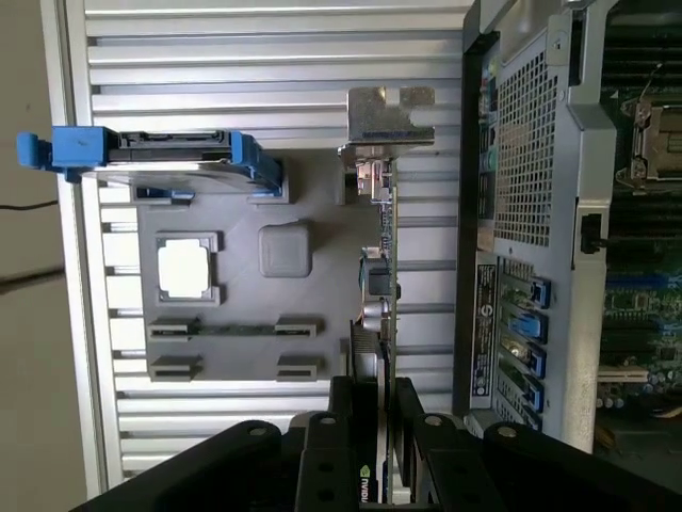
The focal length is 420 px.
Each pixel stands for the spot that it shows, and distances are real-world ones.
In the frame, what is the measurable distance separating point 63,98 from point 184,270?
18.3cm

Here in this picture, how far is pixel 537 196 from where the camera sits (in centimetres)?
24.4

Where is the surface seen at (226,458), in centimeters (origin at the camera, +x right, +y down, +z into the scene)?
(-2.6, 4.5, 9.6)

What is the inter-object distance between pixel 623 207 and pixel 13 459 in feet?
5.739

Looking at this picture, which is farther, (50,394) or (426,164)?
(50,394)

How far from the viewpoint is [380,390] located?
154 mm

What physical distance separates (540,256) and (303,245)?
0.136 metres

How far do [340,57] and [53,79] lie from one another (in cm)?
24.7

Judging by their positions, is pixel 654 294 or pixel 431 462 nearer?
pixel 431 462

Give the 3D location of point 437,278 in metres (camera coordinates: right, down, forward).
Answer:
(0.086, 0.017, 0.379)

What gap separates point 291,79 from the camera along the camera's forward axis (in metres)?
0.358

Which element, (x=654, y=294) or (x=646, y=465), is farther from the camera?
(x=654, y=294)

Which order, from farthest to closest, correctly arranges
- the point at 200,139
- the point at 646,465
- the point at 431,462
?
the point at 646,465
the point at 200,139
the point at 431,462

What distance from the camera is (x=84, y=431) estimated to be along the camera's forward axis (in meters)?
0.397

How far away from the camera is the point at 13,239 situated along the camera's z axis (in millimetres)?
1221

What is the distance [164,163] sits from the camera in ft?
0.718

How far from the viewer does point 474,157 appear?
0.346 m

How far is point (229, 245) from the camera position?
1.210 ft

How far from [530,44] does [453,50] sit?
0.369 feet

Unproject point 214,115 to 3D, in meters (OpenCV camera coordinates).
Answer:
(-0.110, -0.125, 0.363)

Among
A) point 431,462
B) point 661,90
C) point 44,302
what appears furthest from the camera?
point 44,302

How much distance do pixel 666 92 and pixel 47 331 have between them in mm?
1523

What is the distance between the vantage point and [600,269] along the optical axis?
206 millimetres
